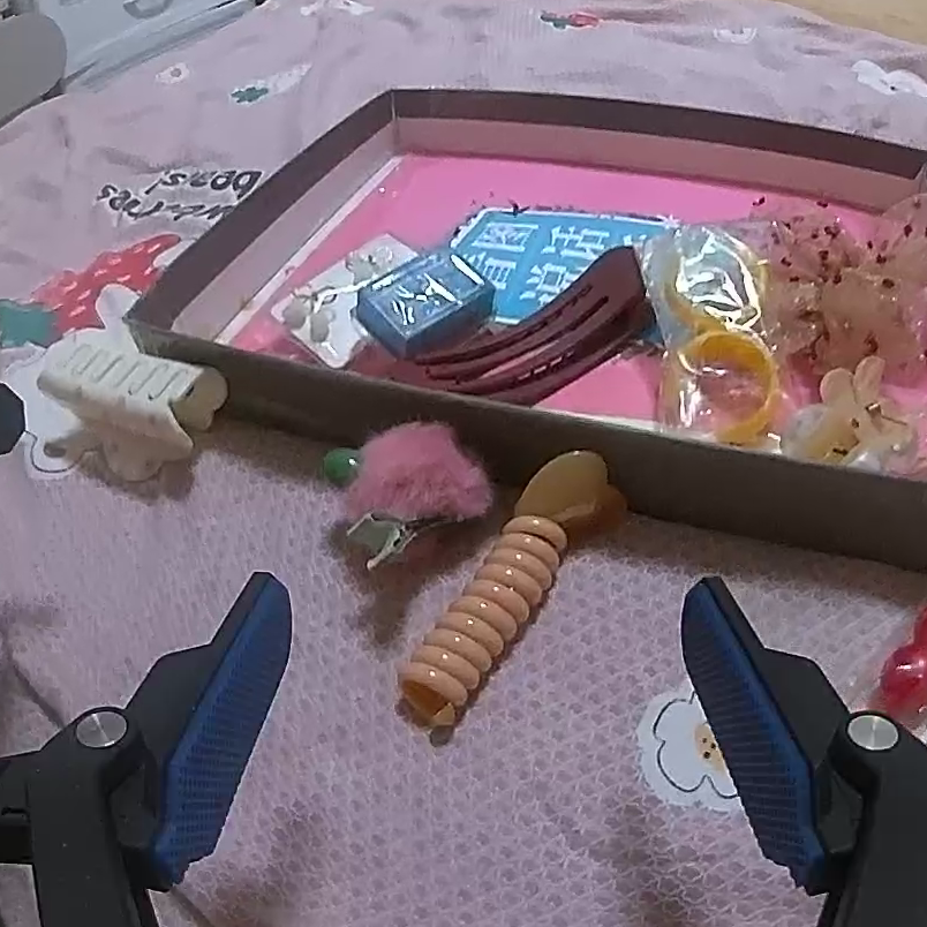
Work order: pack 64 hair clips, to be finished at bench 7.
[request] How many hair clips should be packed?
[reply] 64 hair clips
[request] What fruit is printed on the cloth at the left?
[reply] a strawberry
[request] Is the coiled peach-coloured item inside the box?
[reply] No, it is lying on the cloth outside the box.
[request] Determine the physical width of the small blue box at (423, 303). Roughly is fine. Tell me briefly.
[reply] I'd say 5 centimeters.
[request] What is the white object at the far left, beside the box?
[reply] a white hair claw clip
